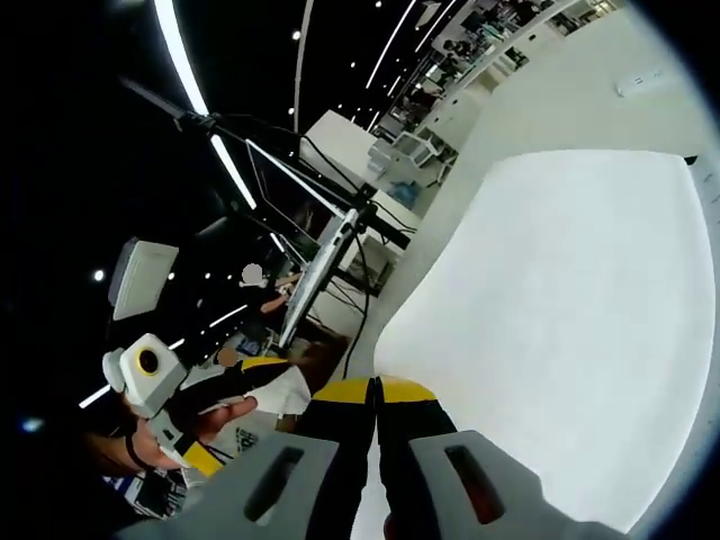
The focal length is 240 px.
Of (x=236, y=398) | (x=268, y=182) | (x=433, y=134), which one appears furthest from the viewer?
(x=433, y=134)

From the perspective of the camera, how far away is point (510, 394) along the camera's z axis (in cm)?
11.5

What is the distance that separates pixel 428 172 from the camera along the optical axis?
3.09 metres

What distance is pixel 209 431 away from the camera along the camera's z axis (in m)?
0.16

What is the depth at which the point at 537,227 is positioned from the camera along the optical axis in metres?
0.17

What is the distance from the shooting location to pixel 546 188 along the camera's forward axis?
17.5 centimetres

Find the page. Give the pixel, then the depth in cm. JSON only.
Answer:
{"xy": [563, 326], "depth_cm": 10.6}

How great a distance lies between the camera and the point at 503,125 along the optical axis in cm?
35.8

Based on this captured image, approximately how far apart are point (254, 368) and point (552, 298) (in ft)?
0.79

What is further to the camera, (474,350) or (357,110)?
(357,110)

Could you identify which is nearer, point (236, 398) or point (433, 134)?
point (236, 398)

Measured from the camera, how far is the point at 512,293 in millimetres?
162

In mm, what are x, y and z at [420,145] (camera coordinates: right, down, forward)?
(643, -1654, 2677)

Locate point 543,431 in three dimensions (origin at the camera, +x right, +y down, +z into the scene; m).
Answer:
(0.090, 0.081, 0.077)

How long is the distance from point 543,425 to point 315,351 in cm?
161.9

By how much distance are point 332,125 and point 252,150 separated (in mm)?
4527

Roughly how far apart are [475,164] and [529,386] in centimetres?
41.5

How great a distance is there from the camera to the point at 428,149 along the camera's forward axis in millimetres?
2643
